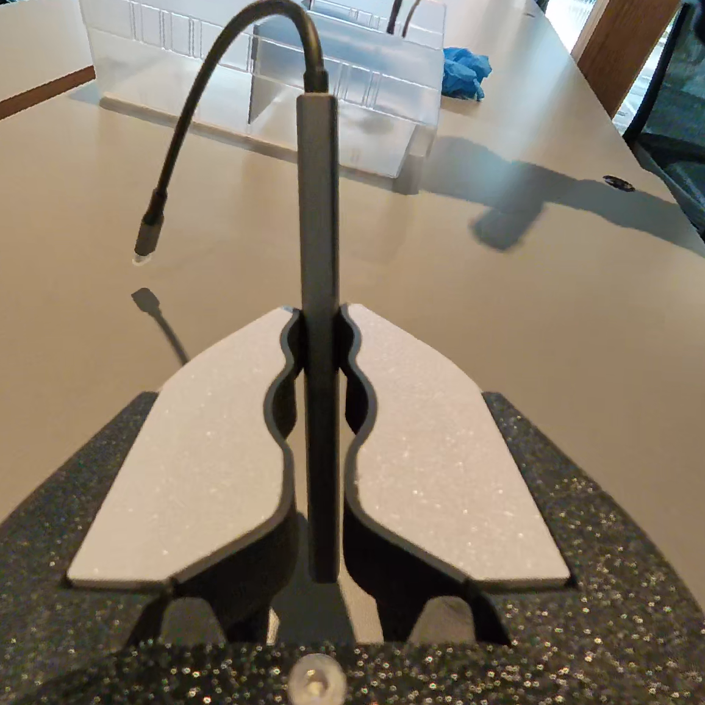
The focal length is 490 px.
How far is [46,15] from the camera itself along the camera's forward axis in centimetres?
51.9

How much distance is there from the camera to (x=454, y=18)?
1086 mm

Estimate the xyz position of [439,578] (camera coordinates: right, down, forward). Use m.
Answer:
(0.011, 0.029, 0.064)

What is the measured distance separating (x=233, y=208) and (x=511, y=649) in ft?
1.055

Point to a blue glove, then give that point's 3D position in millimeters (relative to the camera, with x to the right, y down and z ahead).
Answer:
(466,72), at (144, -365, 653)

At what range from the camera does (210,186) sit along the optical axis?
345 millimetres

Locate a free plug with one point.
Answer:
(147, 230)

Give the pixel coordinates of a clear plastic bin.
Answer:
[219, 23]

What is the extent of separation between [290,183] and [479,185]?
184 millimetres

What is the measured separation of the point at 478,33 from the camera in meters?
1.024

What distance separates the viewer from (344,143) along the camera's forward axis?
0.404m

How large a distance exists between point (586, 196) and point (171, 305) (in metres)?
0.429

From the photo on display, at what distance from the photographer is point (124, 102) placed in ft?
1.338

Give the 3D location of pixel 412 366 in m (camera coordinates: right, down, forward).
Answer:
(0.012, 0.003, 0.102)

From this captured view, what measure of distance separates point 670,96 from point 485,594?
1.410 meters

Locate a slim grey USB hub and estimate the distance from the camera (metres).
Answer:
(317, 207), 0.109 metres

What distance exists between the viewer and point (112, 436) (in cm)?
8.1

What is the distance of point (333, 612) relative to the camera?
16.6cm
